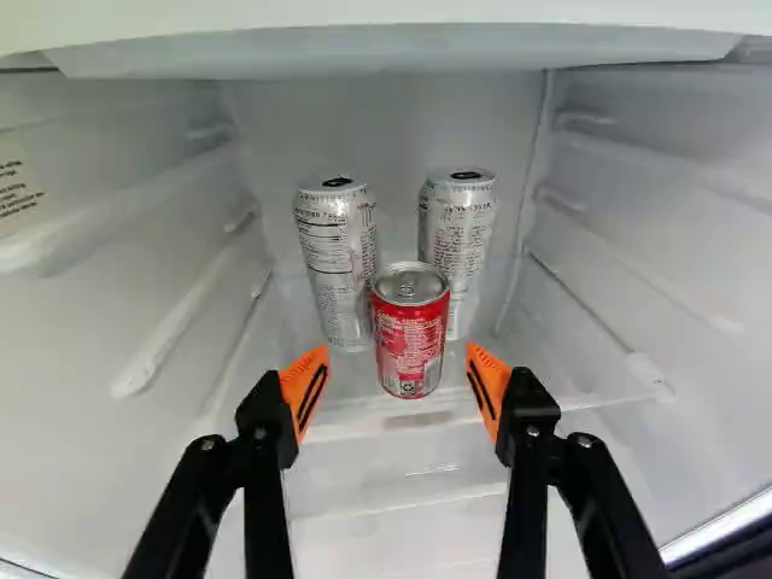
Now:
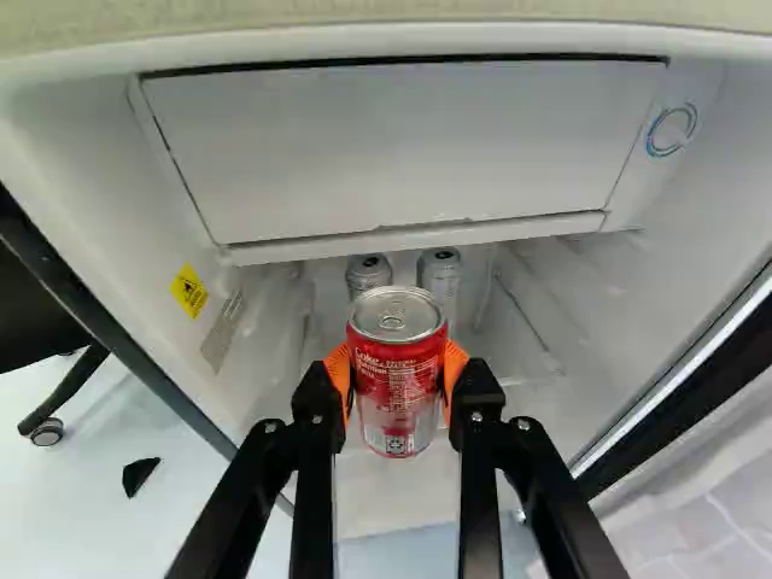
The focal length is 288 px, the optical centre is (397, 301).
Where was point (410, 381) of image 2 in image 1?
moved
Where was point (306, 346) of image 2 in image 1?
[247, 343]
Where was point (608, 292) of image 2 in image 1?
out of view
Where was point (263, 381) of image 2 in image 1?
[71, 384]
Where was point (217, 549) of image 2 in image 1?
on the gripper
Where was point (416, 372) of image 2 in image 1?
moved
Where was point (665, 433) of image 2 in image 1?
out of view
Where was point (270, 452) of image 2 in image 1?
on the gripper
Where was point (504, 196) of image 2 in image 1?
out of view
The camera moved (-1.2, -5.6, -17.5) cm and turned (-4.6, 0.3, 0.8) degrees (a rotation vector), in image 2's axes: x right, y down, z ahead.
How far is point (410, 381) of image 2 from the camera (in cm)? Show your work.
Match in image 1: it moved, so can't triangulate
Depth by eye: about 15.8 cm
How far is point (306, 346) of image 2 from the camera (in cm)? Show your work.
Match in image 1: (247, 343)
Lens distortion: small
With the camera's turn undone = (247, 343) rotated by (4.6, -0.3, -0.8) degrees = (247, 322)
Disparity in x = 247 - 306 = -59 px
Pixels from centre = 247 - 397 = -150 px
Depth = (focal length * move right - pixels from centre * move ahead) / disparity = (288 * (-1.2) - (-150) * (-17.5)) / (-59) = (-345.6 - 2625) / (-59) = -2970.6 / (-59) = 50.3 cm
